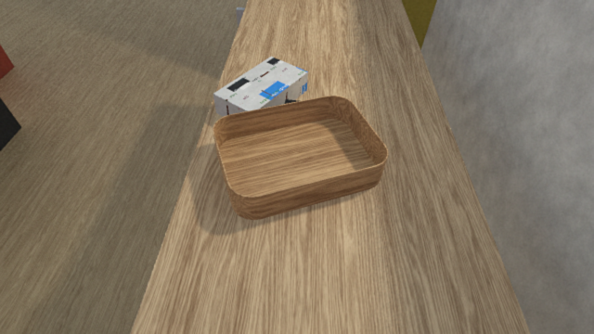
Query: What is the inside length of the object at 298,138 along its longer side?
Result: 11.8 inches
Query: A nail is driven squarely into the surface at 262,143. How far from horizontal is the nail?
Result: 90 deg
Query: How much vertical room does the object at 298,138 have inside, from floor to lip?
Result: 2.5 inches
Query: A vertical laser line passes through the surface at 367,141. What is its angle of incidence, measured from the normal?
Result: 90 deg
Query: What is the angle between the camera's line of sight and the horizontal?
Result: 47 deg
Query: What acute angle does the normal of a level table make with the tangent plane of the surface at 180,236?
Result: 90 deg
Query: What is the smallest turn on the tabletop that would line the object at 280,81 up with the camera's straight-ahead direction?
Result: 33 deg
